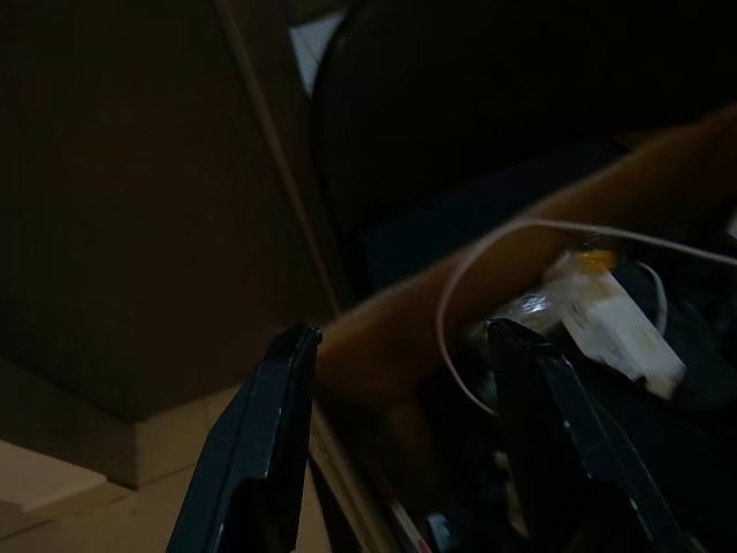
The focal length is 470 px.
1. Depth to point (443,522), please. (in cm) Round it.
It's roughly 39 cm from the lens.
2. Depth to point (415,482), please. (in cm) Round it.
It's roughly 43 cm from the lens.
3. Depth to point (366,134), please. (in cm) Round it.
It's roughly 36 cm from the lens.
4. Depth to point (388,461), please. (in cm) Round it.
It's roughly 44 cm from the lens.
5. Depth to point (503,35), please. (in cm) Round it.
It's roughly 35 cm from the lens.
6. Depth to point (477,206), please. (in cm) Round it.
It's roughly 40 cm from the lens.
